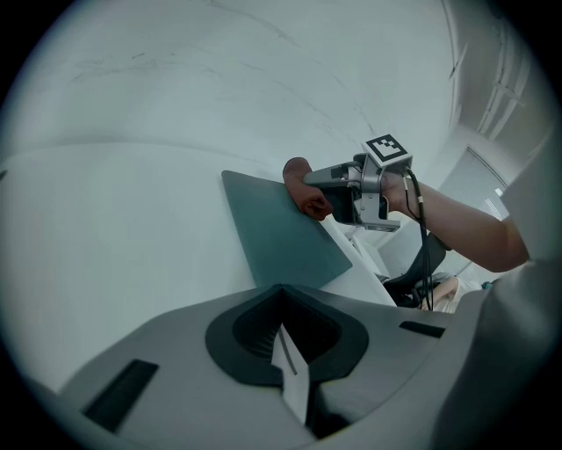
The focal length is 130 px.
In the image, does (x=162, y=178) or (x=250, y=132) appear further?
(x=250, y=132)

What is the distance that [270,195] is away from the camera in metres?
0.226

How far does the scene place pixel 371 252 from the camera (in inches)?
48.58

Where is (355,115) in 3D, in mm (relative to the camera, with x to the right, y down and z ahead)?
(261, -387, 358)

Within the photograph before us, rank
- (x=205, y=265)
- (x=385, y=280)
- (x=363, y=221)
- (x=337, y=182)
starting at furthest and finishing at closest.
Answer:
(x=385, y=280) > (x=337, y=182) > (x=363, y=221) > (x=205, y=265)

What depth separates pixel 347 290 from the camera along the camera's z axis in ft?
0.543

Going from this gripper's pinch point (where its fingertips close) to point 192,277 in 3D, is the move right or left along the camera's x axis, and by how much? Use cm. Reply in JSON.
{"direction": "left", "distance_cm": 8.2}

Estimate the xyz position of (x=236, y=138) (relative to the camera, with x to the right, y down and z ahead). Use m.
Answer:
(-0.111, -0.212, 0.285)

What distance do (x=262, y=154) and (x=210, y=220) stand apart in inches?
11.09

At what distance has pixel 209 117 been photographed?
222 mm

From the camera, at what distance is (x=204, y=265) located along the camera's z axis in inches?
4.15

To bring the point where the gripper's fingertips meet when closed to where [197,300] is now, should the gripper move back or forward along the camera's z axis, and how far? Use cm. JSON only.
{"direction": "back", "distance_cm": 2.6}

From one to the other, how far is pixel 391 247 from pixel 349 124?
7.655 ft

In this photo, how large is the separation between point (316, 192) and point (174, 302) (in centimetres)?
23.9

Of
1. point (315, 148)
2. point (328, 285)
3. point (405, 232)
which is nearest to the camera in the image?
point (328, 285)

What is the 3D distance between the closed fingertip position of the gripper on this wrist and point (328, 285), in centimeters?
7.6

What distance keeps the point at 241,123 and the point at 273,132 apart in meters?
0.088

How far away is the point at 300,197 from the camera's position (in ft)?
0.772

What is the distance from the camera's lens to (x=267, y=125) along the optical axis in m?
0.293

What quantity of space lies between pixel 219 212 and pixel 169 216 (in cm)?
5.9

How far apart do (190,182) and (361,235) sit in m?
1.556

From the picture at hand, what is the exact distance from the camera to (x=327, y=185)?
231 millimetres

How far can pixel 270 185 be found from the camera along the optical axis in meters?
0.251

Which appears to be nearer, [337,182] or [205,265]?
[205,265]

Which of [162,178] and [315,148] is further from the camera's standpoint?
[315,148]

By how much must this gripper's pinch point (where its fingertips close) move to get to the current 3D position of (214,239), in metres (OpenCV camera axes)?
(-0.078, -0.037, 0.020)

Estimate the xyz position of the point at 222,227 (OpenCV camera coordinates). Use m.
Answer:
(-0.068, 0.003, 0.145)
